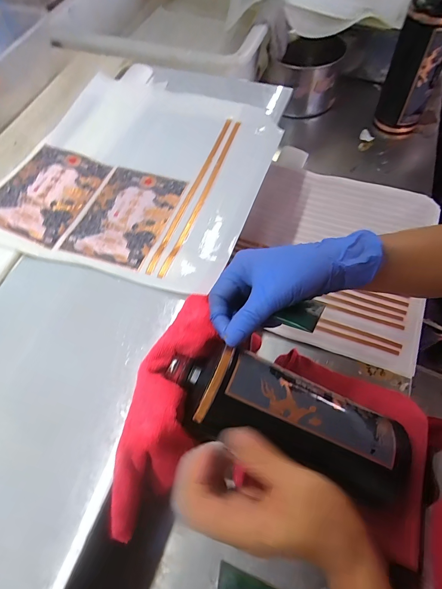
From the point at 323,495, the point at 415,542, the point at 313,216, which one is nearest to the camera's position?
the point at 323,495

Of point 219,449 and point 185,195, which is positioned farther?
point 185,195

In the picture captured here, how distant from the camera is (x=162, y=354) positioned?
10.86 inches

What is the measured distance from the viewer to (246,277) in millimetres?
274

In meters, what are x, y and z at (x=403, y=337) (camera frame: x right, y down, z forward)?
(0.228, 0.055, 0.404)

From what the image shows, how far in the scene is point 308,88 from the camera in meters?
0.581

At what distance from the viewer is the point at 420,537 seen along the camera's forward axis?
0.876ft

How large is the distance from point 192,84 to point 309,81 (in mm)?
216

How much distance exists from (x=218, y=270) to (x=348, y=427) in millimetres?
180

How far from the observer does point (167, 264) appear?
33.8 centimetres

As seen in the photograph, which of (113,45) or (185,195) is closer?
(185,195)

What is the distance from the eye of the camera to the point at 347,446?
0.233 meters

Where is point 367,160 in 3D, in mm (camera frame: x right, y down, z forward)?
(250, -226, 570)

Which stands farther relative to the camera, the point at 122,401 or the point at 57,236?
the point at 57,236

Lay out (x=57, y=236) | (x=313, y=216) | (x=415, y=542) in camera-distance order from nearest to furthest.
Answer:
1. (x=415, y=542)
2. (x=57, y=236)
3. (x=313, y=216)

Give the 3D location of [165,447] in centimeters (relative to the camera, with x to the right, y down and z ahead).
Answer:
(-4.2, 11.7, 24.3)

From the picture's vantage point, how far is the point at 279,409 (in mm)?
237

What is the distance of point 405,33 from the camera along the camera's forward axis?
19.91 inches

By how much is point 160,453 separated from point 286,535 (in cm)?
10.5

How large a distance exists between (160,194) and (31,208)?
144mm

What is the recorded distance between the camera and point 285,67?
580 mm

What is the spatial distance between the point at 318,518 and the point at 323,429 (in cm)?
6.1

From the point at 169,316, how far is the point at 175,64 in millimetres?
436
